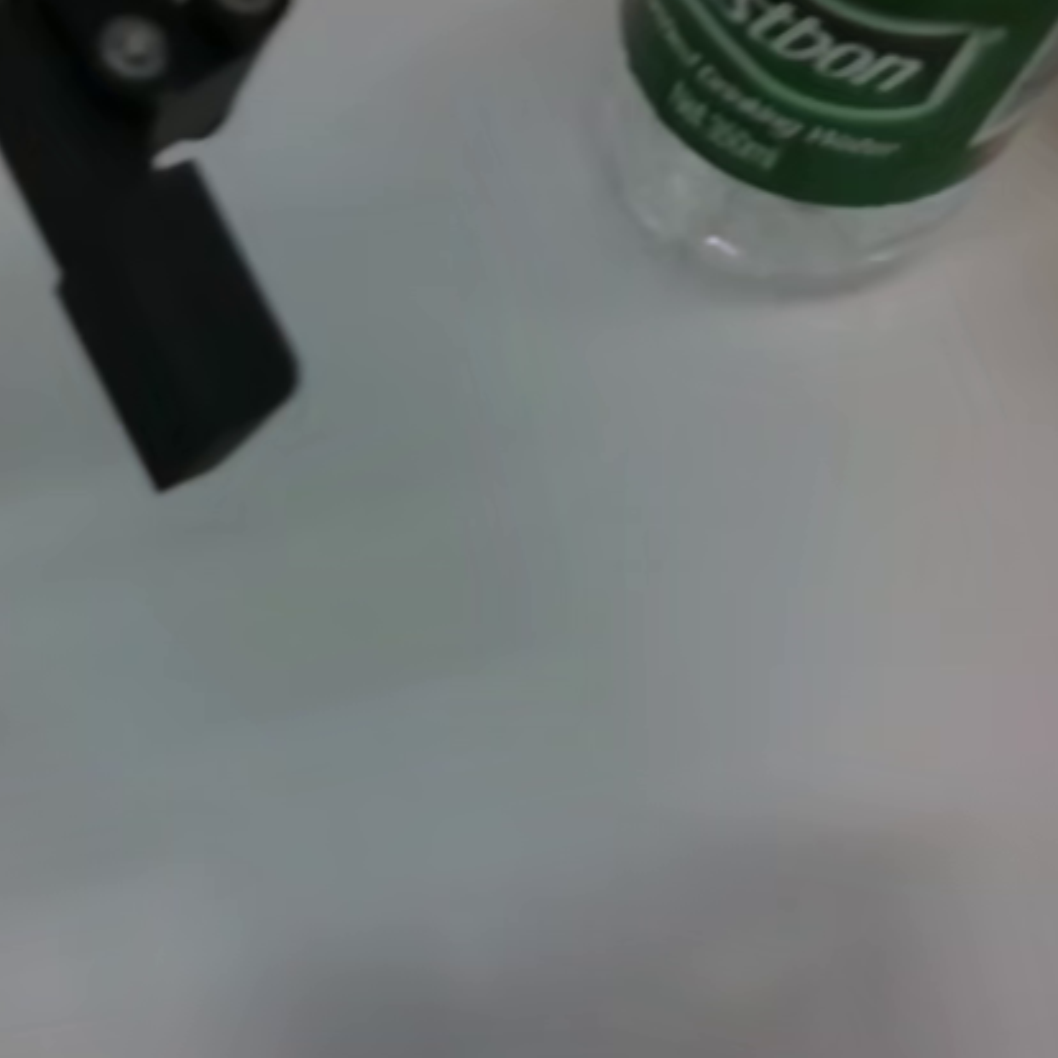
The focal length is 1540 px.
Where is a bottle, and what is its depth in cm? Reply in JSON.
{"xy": [849, 75], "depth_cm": 18.7}
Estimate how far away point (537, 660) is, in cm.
22.1
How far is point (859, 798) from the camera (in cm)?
21.5
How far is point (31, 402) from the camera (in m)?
0.232
